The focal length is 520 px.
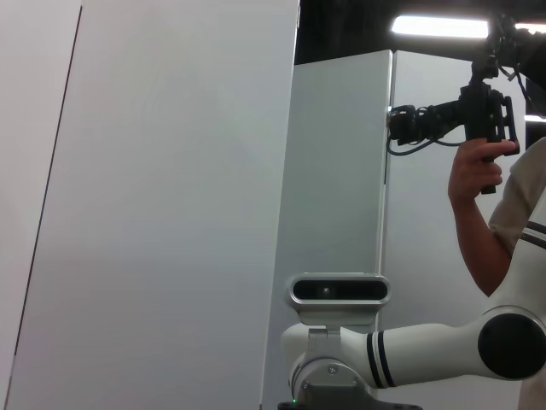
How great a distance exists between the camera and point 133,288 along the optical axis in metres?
0.847

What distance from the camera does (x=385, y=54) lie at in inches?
54.84

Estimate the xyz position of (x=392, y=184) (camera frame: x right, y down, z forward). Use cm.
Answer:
(31.9, -6.1, 132.6)

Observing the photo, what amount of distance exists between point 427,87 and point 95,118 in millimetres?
853

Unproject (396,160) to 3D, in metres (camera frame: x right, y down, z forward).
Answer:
(0.330, -0.123, 1.337)

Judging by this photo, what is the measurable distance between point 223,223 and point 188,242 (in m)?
0.065

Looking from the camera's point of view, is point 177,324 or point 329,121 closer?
point 177,324

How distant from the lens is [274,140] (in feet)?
2.966

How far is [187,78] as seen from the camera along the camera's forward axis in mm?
925

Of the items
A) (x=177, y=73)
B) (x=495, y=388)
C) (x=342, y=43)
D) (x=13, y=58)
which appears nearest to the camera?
(x=13, y=58)

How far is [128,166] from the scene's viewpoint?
2.916ft

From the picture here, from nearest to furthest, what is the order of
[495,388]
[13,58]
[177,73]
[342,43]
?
[13,58]
[177,73]
[495,388]
[342,43]

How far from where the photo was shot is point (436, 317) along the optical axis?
1.246 meters

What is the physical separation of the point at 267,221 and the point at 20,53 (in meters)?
0.455

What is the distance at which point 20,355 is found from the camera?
808 mm

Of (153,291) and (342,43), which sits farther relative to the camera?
(342,43)

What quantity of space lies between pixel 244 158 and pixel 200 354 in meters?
0.332

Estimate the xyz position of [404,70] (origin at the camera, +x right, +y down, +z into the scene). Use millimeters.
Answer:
(360, -361, 1372)

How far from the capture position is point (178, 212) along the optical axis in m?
0.874

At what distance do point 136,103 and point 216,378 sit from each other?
485 millimetres

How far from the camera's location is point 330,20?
12.554 ft

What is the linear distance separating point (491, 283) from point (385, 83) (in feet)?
2.245
